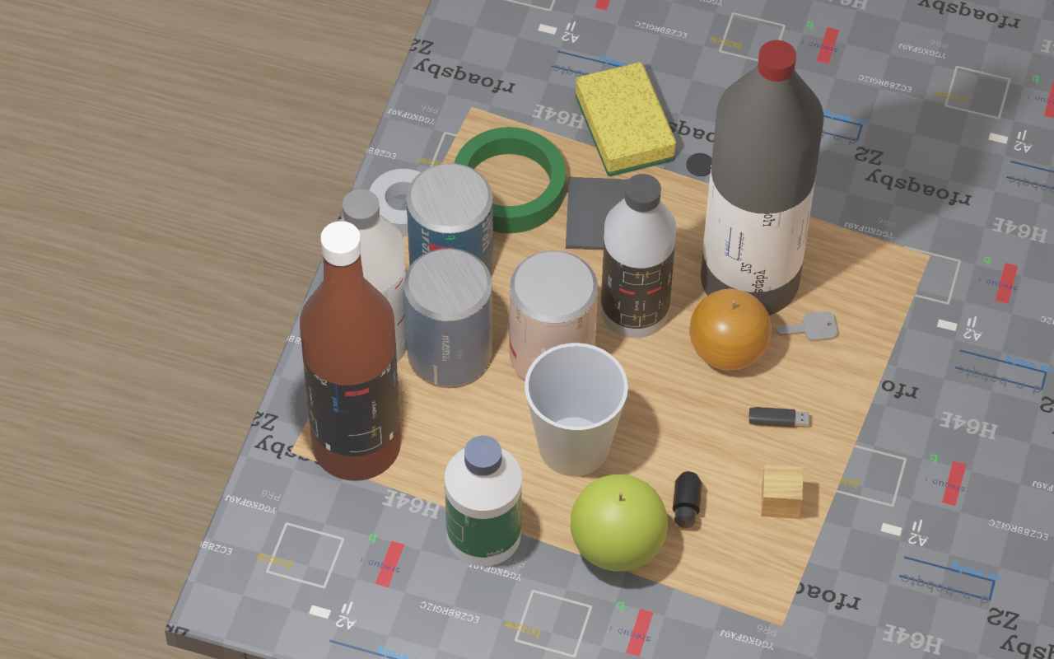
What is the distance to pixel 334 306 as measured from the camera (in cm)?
231.2

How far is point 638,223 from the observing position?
2.46 metres

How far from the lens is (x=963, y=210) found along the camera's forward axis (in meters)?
2.65

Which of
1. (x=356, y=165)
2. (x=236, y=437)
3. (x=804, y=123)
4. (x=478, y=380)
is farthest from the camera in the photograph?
(x=356, y=165)

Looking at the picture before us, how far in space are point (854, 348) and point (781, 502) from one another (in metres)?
0.19

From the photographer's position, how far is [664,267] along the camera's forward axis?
2499 mm

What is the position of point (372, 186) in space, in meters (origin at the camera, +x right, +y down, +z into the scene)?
(-0.138, -0.128, 2.640)

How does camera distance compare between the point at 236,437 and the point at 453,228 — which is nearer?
the point at 453,228

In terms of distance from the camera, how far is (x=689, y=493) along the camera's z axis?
2.46 metres

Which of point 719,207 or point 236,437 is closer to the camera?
point 719,207

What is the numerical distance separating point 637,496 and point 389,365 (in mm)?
229

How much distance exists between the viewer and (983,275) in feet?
8.58

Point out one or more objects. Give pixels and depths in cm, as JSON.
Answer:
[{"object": "cup", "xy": [575, 406], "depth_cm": 251.4}, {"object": "coin", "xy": [699, 164], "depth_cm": 267.8}]

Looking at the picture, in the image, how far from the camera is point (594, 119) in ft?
8.77

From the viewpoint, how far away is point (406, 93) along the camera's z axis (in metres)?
2.72

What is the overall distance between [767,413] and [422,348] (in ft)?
0.99

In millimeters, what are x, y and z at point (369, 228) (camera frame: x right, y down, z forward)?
(-129, -83, 2414)

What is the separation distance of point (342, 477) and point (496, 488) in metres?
0.18
